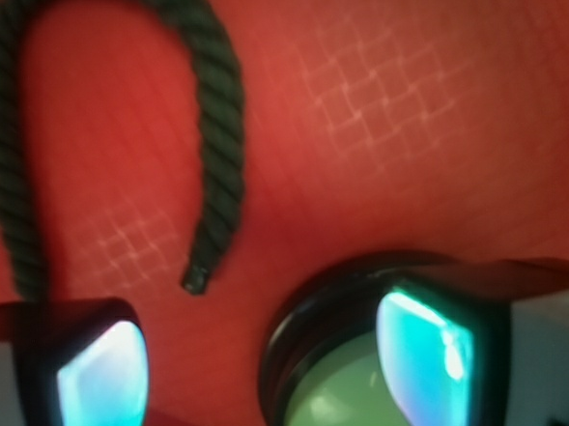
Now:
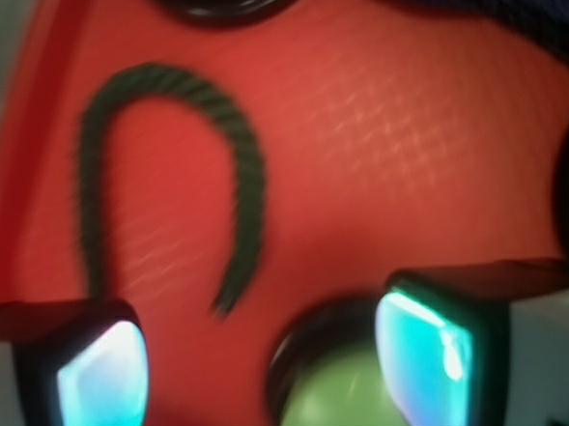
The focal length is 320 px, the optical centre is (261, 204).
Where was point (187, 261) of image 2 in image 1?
[145, 221]
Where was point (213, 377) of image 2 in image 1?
[194, 372]
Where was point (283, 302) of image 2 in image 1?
[280, 268]
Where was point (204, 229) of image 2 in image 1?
[163, 174]
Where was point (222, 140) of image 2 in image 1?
[180, 43]
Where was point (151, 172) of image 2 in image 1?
[84, 99]
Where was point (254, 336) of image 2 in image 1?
[243, 316]
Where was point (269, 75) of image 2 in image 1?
out of view
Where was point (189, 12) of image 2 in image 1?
out of view
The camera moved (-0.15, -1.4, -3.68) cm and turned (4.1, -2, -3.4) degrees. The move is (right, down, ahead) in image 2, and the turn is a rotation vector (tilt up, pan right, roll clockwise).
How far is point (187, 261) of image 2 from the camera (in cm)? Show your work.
In image 1: (145, 221)
Lens distortion: small
With the camera's turn undone = (145, 221) rotated by (-4.1, 2, 3.4) degrees = (155, 237)
Shift in x = 155 - 187 = -32 px
Pixels from centre = 155 - 261 = -106 px
Depth = (focal length * move right - pixels from centre * move ahead) / shift = (320 * (-0.15) - (-106) * (-3.68)) / (-32) = (-48 - 390.08) / (-32) = -438.08 / (-32) = 13.7 cm
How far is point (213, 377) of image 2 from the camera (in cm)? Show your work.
In image 1: (194, 372)
Lens distortion: small
With the camera's turn undone = (194, 372) rotated by (-4.1, 2, 3.4) degrees = (192, 397)
Shift in x = 192 - 213 = -21 px
Pixels from centre = 192 - 261 = -69 px
Depth = (focal length * move right - pixels from centre * move ahead) / shift = (320 * (-0.15) - (-69) * (-3.68)) / (-21) = (-48 - 253.92) / (-21) = -301.92 / (-21) = 14.4 cm
